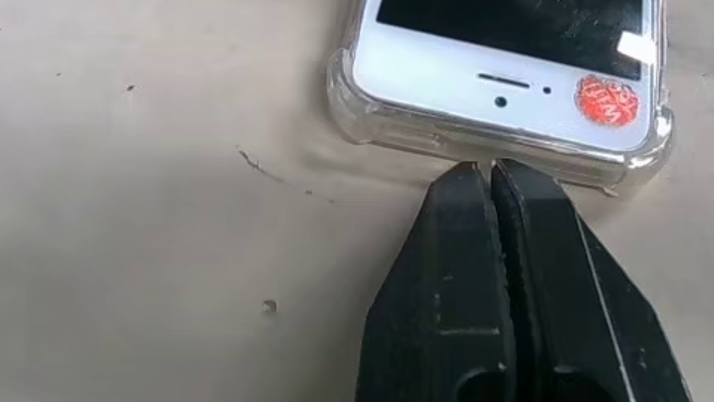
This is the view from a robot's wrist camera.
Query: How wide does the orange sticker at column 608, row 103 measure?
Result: 11 millimeters
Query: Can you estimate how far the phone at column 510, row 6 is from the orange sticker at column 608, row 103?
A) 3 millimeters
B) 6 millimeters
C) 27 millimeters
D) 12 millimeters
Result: C) 27 millimeters
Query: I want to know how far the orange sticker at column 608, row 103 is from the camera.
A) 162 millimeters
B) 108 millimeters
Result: B) 108 millimeters
